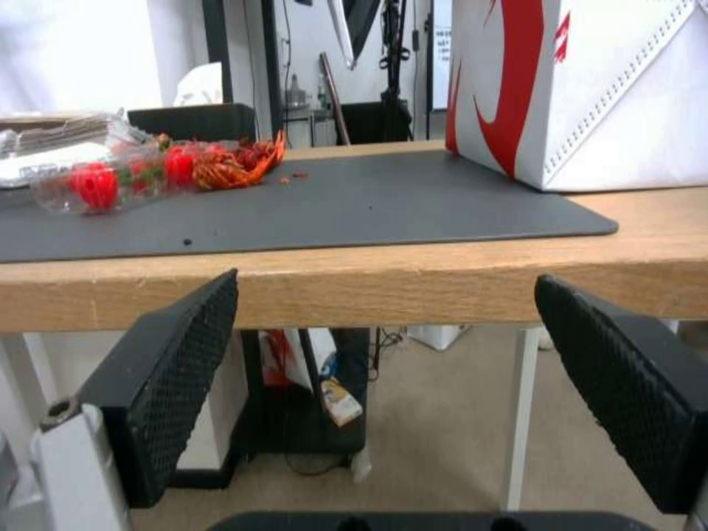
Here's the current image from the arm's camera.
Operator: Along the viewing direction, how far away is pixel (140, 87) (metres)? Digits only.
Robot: 0.79
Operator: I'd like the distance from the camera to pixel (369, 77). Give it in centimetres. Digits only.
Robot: 265
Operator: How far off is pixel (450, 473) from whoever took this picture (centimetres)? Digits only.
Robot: 110
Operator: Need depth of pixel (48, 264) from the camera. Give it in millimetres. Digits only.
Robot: 205
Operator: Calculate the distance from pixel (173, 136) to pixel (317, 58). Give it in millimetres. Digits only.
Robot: 2118
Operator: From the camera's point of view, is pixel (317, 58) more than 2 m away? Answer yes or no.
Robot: Yes
